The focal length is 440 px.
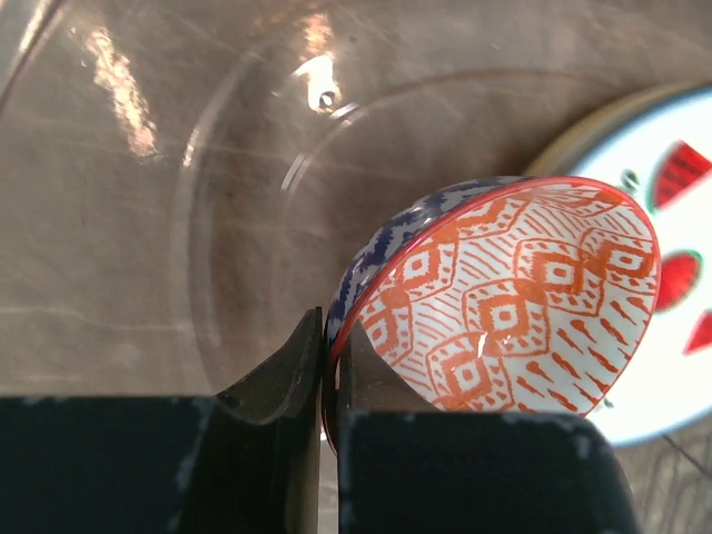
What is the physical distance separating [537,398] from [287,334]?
0.468 feet

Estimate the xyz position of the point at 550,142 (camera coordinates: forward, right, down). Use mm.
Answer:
(239, 108, -70)

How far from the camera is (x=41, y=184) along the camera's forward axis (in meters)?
0.201

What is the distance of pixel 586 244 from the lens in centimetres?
15.5

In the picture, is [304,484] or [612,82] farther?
[612,82]

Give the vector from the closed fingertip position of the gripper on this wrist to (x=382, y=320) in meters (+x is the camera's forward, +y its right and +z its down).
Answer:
(0.022, 0.017, 0.002)

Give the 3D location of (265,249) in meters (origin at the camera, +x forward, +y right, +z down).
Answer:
(0.234, -0.048, -0.011)

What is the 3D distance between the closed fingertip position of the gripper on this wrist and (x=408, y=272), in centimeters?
3.7

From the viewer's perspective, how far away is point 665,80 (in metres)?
0.236

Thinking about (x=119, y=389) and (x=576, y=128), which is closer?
(x=576, y=128)

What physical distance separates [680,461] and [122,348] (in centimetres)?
46.9

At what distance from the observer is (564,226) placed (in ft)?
0.506

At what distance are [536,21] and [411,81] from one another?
2.69 inches

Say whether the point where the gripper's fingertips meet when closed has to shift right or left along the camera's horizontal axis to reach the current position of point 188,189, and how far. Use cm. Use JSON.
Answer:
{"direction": "left", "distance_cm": 7.6}

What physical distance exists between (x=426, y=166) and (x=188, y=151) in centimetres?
12.0

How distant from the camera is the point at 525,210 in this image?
0.154 meters

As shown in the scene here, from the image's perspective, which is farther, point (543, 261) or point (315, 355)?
point (543, 261)

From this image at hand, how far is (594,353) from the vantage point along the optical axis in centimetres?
16.5

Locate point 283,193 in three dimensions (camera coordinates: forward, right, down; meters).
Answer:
(0.223, -0.037, -0.039)

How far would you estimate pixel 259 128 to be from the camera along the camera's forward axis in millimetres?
208

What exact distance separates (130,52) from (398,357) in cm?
17.3

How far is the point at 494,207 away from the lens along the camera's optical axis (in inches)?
6.06

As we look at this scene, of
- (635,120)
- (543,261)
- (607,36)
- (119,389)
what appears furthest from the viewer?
(119,389)

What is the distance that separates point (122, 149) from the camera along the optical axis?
20.1 cm

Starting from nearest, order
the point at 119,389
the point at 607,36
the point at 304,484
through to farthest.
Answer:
the point at 304,484 < the point at 607,36 < the point at 119,389

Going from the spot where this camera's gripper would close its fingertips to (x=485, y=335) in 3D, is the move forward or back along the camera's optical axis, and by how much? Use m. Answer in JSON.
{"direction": "forward", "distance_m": 0.032}

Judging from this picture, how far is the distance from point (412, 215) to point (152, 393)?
214 millimetres
